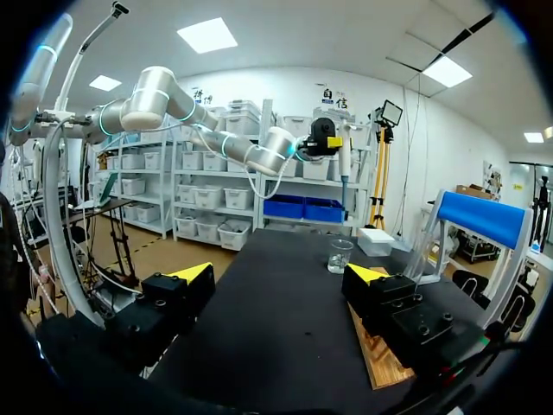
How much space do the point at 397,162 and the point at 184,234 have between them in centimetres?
309.2

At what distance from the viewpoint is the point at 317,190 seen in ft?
7.824

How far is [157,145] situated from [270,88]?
196.9cm

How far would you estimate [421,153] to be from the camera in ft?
6.967

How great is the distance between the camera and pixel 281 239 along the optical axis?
70.2cm

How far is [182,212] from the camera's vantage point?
2.410 metres

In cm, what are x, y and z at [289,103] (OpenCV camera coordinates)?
(13.3, -135.7, 225.2)

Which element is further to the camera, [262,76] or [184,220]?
[262,76]

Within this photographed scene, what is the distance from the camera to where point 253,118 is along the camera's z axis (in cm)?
197.7

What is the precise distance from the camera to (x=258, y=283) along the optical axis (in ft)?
1.323

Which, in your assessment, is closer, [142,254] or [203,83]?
[142,254]

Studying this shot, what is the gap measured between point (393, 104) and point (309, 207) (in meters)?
1.381

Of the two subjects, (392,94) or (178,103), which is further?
(392,94)

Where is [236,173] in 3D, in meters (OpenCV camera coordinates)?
(-0.480, -0.313, 1.942)

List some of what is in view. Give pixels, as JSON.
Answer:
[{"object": "beaker", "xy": [340, 256]}]

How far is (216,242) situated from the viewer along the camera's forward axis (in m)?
2.061

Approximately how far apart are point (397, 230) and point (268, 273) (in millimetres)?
2610

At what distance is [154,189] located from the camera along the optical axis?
259.4cm
